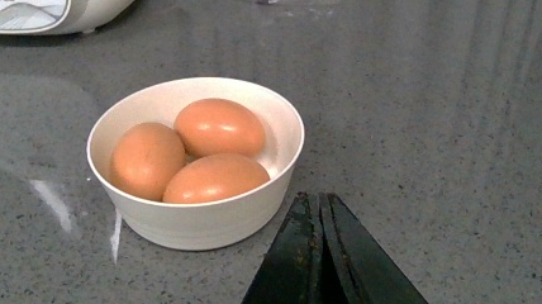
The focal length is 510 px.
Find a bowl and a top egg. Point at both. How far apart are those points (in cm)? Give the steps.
Bowl: at (209, 226), depth ≈ 24.0 cm
Top egg: at (213, 126), depth ≈ 29.3 cm
Offset across the image ≈ 4.4 cm
Depth offset = 29.3 − 24.0 = 5.3 cm
Distance = √(offset across the image² + depth offset²) = √(4.4² + 5.3²) = 6.9 cm
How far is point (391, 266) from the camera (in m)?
0.076
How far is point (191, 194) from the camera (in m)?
0.241
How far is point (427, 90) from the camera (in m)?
0.404
